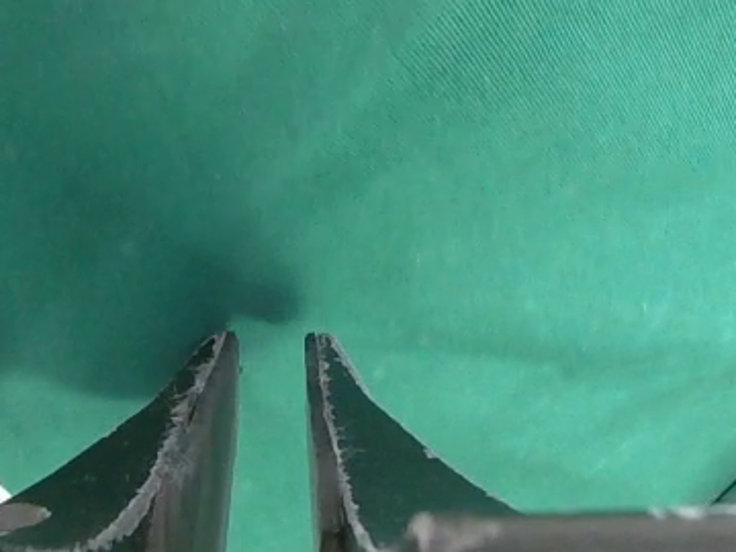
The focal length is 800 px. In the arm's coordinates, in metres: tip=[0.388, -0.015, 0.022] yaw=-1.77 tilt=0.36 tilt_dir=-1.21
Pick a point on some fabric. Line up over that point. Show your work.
Fabric: pixel (512, 52)
Where the gripper would land: (262, 313)
Offset right in the image: about 0.045 m
Offset up in the image: about 0.049 m
Image right, in the arm's axes = (cos(yaw), sin(yaw)) = (cos(-1.77), sin(-1.77)) = (-0.198, -0.980)
Image up, in the arm's axes = (-sin(yaw), cos(yaw)) = (0.980, -0.198)
Move = offset right * image right + offset up * image up = 0.045 * (-0.198, -0.980) + 0.049 * (0.980, -0.198) = (0.039, -0.054) m
Goal = tip + move = (0.388, -0.015) + (0.039, -0.054) = (0.427, -0.069) m
Distance to move = sqrt(0.039^2 + (-0.054)^2) = 0.067 m
Lined up already (within 0.02 m)? 0.067 >= 0.02, so no
